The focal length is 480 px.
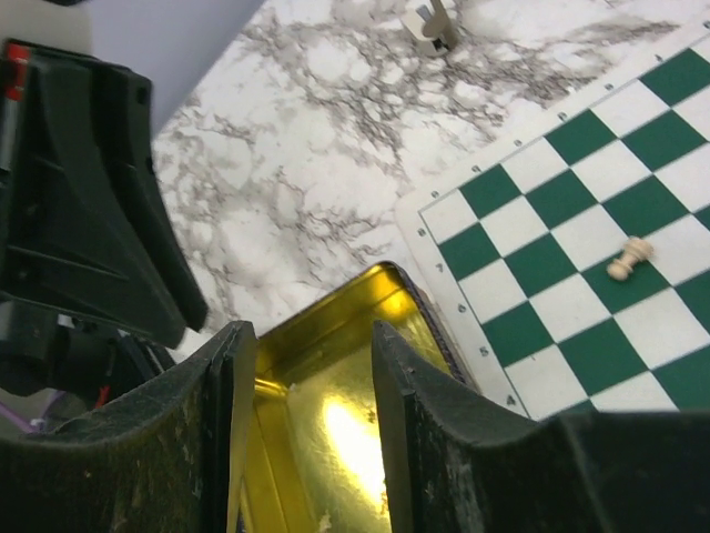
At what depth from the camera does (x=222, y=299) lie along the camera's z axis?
47.1 cm

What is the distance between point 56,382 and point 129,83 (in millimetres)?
358

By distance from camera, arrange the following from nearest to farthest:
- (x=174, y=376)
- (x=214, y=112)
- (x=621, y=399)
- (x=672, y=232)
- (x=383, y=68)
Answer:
(x=174, y=376) → (x=621, y=399) → (x=672, y=232) → (x=383, y=68) → (x=214, y=112)

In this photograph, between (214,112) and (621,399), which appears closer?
(621,399)

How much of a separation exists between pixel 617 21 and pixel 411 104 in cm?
17.4

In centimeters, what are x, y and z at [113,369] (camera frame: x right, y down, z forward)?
(-24.9, 10.6, 48.1)

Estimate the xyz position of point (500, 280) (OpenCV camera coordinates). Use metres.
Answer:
(0.104, 0.010, 0.350)

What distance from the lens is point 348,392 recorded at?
14.42 inches

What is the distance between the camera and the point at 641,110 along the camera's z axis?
1.154 feet

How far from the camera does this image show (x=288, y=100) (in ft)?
1.788

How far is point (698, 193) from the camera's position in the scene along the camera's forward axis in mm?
314

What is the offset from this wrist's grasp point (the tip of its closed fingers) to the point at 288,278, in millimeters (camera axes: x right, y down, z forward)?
(-48, -9, 294)

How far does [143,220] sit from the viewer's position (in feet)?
0.707

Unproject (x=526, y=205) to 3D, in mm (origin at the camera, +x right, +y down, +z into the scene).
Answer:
(126, -45, 363)

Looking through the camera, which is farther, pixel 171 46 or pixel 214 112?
pixel 171 46

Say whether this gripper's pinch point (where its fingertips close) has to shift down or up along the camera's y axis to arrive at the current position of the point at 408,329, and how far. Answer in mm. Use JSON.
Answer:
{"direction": "down", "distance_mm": 27}

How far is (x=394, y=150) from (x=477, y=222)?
4.54 inches

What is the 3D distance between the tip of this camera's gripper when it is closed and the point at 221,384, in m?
0.050

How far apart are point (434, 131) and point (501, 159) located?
73 mm

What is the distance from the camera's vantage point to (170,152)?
61.7 centimetres

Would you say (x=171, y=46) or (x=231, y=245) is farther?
(x=171, y=46)

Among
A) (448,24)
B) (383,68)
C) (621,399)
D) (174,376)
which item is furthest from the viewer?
(383,68)

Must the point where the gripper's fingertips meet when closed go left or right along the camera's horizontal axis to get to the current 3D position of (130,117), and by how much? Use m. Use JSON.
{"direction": "left", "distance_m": 0.086}

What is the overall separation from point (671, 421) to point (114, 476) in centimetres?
5.4

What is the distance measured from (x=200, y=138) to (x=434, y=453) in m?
0.603

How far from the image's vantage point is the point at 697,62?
0.348 meters

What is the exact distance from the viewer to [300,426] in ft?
1.223
